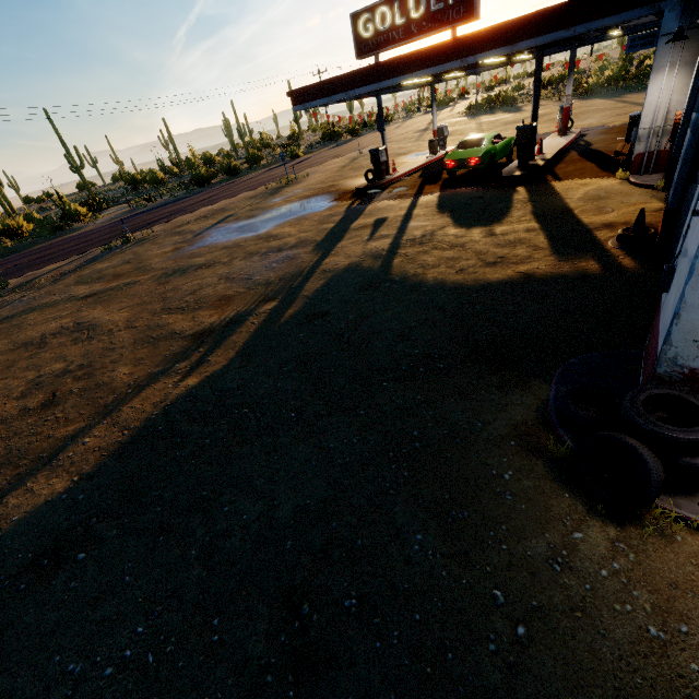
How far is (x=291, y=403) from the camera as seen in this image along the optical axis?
18.3 ft

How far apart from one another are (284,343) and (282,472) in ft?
10.5

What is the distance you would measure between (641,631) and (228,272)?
11.7 m

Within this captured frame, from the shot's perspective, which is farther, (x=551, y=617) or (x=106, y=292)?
(x=106, y=292)

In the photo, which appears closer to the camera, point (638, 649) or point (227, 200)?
point (638, 649)

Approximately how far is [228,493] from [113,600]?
145cm

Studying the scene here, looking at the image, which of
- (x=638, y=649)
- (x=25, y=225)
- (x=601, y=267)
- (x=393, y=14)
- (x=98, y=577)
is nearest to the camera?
(x=638, y=649)

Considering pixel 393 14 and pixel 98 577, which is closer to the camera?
pixel 98 577

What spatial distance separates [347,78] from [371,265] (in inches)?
397

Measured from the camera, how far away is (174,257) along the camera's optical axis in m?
14.4

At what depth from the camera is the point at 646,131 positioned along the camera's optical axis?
10250mm

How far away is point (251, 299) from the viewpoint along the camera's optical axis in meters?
9.35

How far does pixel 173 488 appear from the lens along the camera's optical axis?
15.4ft

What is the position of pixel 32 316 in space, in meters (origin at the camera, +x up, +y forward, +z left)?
(1.12, 11.73, 10.65)

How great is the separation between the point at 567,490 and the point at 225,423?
4.63 metres

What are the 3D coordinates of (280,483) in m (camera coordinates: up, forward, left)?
(-1.67, 4.37, 0.87)

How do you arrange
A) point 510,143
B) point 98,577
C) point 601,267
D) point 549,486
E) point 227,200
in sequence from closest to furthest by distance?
point 549,486 < point 98,577 < point 601,267 < point 510,143 < point 227,200

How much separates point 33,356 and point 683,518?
1267 cm

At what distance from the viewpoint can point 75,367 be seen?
26.4 feet

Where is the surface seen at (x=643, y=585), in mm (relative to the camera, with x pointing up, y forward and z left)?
(-1875, 2771, -2334)

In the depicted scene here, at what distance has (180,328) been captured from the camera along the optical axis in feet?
28.6

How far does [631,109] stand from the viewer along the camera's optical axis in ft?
78.1

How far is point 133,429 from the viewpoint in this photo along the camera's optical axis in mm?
5840
